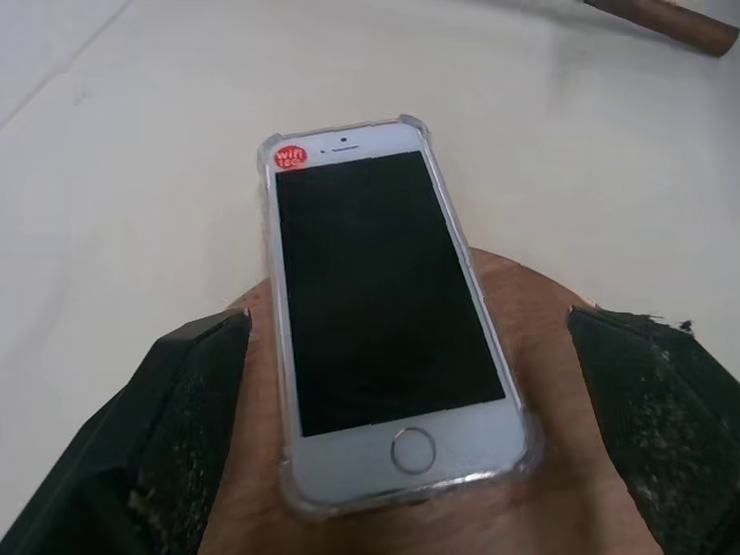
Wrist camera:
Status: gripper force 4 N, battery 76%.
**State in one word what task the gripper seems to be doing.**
Grasping

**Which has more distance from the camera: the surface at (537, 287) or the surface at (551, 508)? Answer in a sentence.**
As for the surface at (551, 508) and the surface at (537, 287), the farther away is the surface at (537, 287).

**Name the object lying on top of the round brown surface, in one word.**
Phone

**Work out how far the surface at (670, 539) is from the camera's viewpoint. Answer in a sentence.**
The camera sees the surface at (670, 539) at a depth of 0.067 metres.

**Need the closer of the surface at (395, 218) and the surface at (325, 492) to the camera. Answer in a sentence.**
Of the surface at (395, 218) and the surface at (325, 492), nearest the camera position is the surface at (325, 492).

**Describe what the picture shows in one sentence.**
A white smartphone in a clear case with a round red sticker rests on a round brown surface between two dark gripper fingers, with a pale surface behind it and part of a brown cylindrical object at the top right.

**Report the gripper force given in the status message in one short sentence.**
The gripper force is 4 N.

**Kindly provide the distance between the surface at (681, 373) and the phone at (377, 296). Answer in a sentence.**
The vector from the surface at (681, 373) to the phone at (377, 296) has a length of 0.077 metres.

